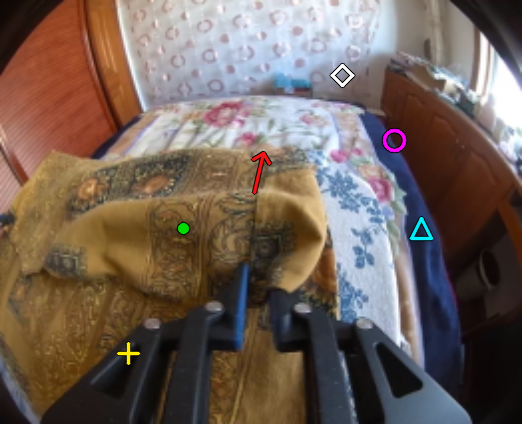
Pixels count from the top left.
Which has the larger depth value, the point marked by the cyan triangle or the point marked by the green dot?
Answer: the point marked by the cyan triangle
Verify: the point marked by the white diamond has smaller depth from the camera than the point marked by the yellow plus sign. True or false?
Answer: false
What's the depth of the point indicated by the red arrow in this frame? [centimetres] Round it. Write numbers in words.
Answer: eighteen centimetres
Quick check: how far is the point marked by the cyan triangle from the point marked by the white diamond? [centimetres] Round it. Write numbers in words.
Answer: one hundred fifty-six centimetres
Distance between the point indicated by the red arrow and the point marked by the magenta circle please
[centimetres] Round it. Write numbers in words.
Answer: one hundred seventy-one centimetres
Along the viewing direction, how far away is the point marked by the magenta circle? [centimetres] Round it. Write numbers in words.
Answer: one hundred thirty centimetres
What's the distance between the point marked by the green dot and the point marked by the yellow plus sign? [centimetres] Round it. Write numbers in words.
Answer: nine centimetres
